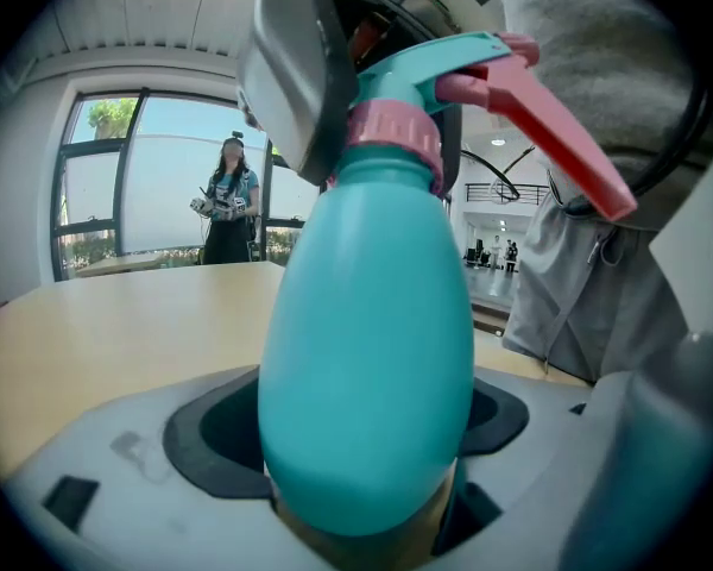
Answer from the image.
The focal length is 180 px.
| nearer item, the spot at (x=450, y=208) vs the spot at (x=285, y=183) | the spot at (x=285, y=183) |
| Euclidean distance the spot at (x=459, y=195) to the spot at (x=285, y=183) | 7.26 meters |
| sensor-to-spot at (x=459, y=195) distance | 6.50 meters |
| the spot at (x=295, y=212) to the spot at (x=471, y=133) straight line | 2.87 meters |
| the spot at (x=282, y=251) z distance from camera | 2.43 meters |
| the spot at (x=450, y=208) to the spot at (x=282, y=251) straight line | 6.69 meters |
